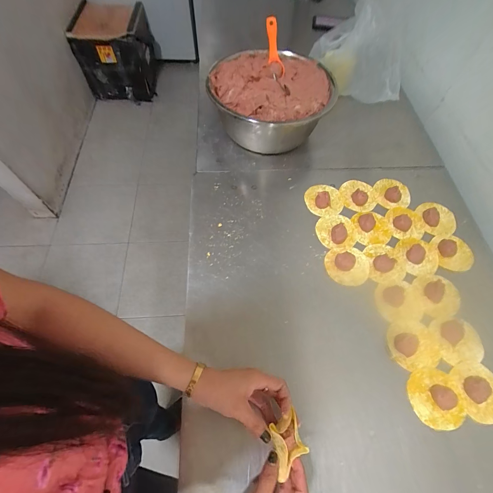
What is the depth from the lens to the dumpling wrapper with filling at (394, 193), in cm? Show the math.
Opposite edges: (375, 193), (410, 193)
Physical span parallel to the image plane: about 7.8 cm
Span in the image = 410 - 375 = 35 px
Focal length: about 270 px
Distance = focal length * physical span / span in the image = 270 * 7.8 / 35 = 60.2 cm
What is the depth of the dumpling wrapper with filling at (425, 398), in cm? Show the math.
Opposite edges: (420, 369), (448, 431)
Physical span parallel to the image plane: about 10.2 cm
Span in the image = sqrt((448 - 420)^2 + (431 - 369)^2) = 68 px
Distance = focal length * physical span / span in the image = 270 * 10.2 / 68 = 40.5 cm
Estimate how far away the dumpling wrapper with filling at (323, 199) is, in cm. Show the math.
Opposite edges: (304, 200), (342, 201)
Physical span parallel to the image plane: about 8.4 cm
Span in the image = sqrt((342 - 304)^2 + (201 - 200)^2) = 38 px
Distance = focal length * physical span / span in the image = 270 * 8.4 / 38 = 59.7 cm
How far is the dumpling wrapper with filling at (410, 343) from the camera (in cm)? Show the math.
Opposite edges: (387, 346), (439, 346)
Physical span parallel to the image plane: about 8.6 cm
Span in the image = 439 - 387 = 52 px
Distance = focal length * physical span / span in the image = 270 * 8.6 / 52 = 44.7 cm
